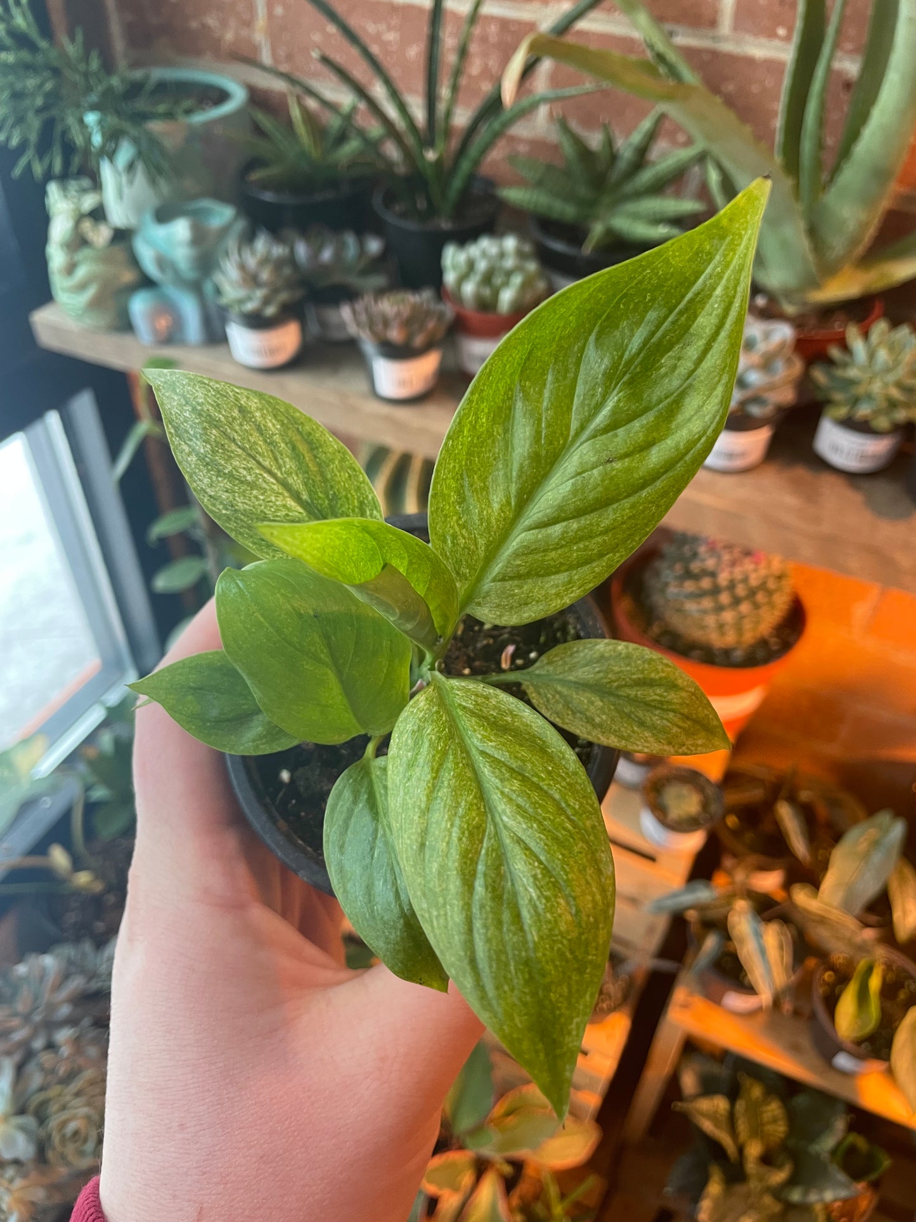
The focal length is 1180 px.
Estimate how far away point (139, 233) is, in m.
0.877
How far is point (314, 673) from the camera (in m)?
0.501
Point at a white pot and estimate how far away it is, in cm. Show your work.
Pixel: (854, 448)
Opposite edges: (815, 439), (896, 453)
Size in the image = sqrt((896 - 815)^2 + (453 - 439)^2) = 82 px
Physical size ≈ 5.4 cm
Depth = focal length * physical size / size in the image = 1180 * 5.4 / 82 = 77.7 cm
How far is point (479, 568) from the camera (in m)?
0.511
